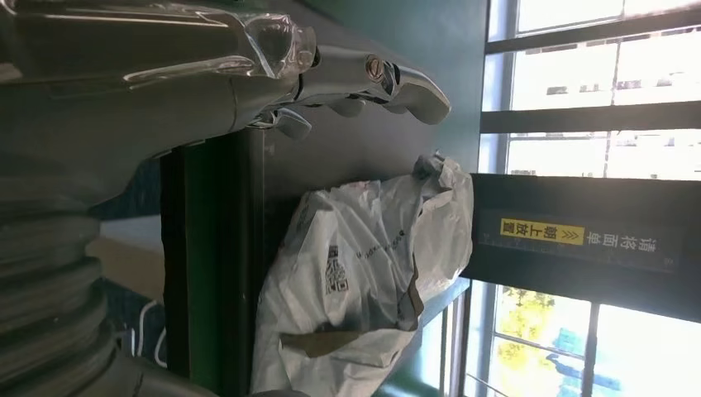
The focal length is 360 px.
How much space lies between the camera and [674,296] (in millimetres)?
336

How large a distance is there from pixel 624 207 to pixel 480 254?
159 millimetres

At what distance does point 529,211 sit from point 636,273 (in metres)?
0.115

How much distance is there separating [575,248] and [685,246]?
88 millimetres

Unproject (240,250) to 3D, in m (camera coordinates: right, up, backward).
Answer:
(-0.081, -0.036, -0.262)

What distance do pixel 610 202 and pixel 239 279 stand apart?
0.366 metres

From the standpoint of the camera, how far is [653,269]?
0.343 m

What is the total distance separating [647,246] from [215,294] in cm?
40.2

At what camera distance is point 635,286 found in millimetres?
354

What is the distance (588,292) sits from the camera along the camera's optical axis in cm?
38.1

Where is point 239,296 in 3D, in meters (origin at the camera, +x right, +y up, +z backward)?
(-0.084, -0.071, -0.268)

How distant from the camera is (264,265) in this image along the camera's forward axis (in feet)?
0.894

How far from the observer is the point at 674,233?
1.083 ft

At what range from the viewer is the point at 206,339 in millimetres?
278

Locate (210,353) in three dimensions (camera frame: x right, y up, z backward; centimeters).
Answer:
(-11.2, -12.1, -28.1)

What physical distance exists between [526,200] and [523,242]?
0.050 metres

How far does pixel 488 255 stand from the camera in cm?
44.5

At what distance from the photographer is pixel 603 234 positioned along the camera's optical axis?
1.204 ft
